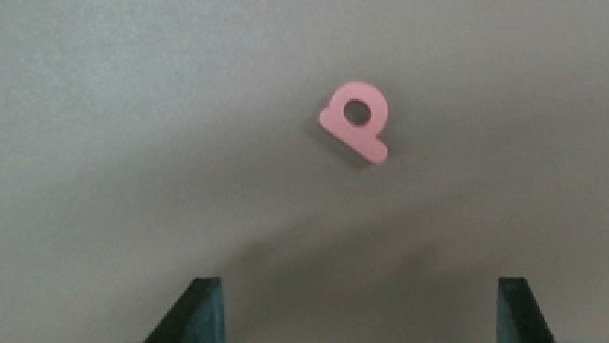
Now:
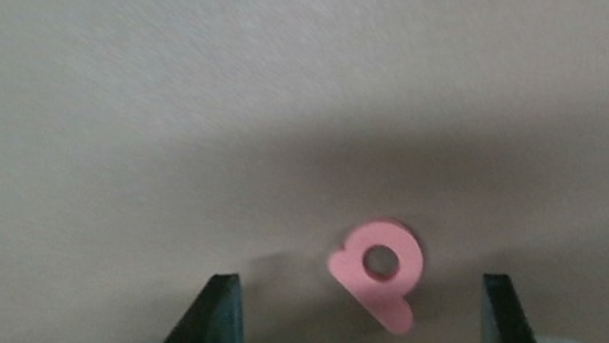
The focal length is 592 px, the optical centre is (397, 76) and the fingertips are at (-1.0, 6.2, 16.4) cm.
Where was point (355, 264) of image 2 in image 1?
[338, 115]
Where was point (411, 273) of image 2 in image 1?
[380, 118]
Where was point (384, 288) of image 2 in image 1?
[361, 131]
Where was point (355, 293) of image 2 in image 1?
[342, 136]
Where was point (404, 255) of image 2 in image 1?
[374, 105]
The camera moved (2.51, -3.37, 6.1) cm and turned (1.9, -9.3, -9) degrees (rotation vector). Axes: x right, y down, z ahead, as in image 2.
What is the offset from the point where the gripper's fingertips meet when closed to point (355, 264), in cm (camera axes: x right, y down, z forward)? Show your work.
In image 1: (338, 115)
Lens distortion: small
Without the rotation = (338, 115) rotated by (-1.9, 9.3, 9) degrees = (427, 132)
Parallax in y = 132 - 264 = -132 px
Pixels from centre = 132 - 76 = 56 px
Depth = (focal length * move down - pixels from centre * move ahead) / parallax = (592 * (-3.37) - 56 * 6.1) / (-132) = (-1995.04 - 341.6) / (-132) = -2336.64 / (-132) = 17.7 cm
Right of the camera = (x - centre x) * depth / focal length = (355 - 397) * 17.7 / 592 = -1.3 cm
Down from the camera = (y - centre y) * depth / focal length = (264 - 76) * 17.7 / 592 = 5.6 cm
Offset = (right, down, depth) - fingertips = (-1.3, 5.6, 17.7) - (-1.0, 6.2, 16.4) = (-0.3, -0.6, 1.3) cm
Is that point where the fingertips would close? maybe
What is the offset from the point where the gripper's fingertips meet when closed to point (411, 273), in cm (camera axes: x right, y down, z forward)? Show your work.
In image 1: (380, 118)
Lens distortion: small
Without the rotation = (380, 118) rotated by (-1.9, 9.3, 9) degrees = (468, 143)
Parallax in y = 143 - 273 = -130 px
Pixels from centre = 143 - 76 = 67 px
Depth = (focal length * move down - pixels from centre * move ahead) / parallax = (592 * (-3.37) - 67 * 6.1) / (-130) = (-1995.04 - 408.7) / (-130) = -2403.74 / (-130) = 18.5 cm
Right of the camera = (x - centre x) * depth / focal length = (411 - 397) * 18.5 / 592 = 0.4 cm
Down from the camera = (y - centre y) * depth / focal length = (273 - 76) * 18.5 / 592 = 6.2 cm
Offset = (right, down, depth) - fingertips = (0.4, 6.2, 18.5) - (-1.0, 6.2, 16.4) = (1.4, 0.0, 2.1) cm
Is that point where the fingertips would close? no
